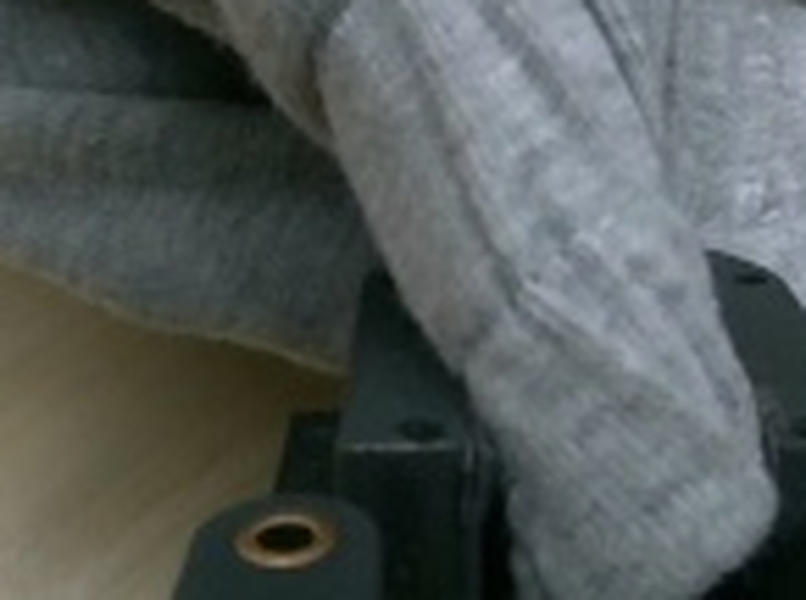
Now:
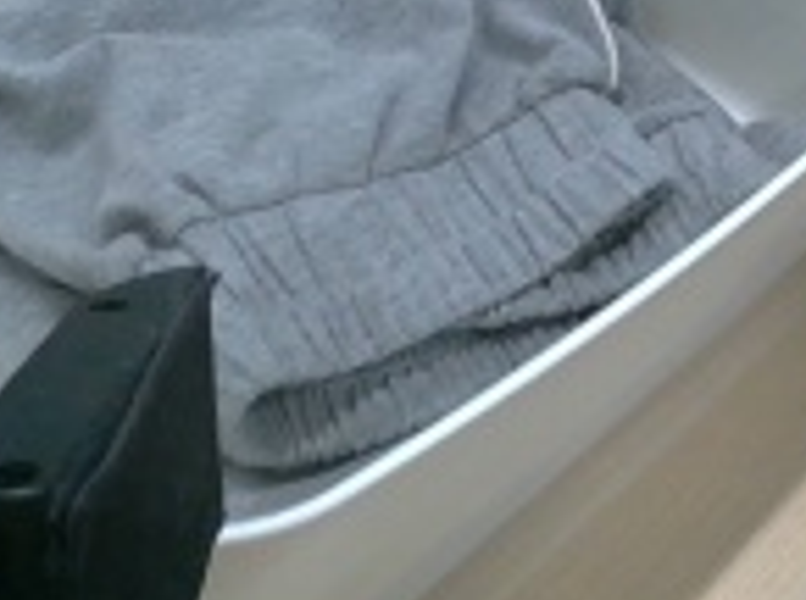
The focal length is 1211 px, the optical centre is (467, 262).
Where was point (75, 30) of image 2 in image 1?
out of view
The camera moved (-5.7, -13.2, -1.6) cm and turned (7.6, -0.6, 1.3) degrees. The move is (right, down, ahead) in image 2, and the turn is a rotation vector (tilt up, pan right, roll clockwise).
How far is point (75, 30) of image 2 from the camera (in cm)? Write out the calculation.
Same point in image 1: out of view, so can't triangulate
Depth by eye ~ 31.4 cm
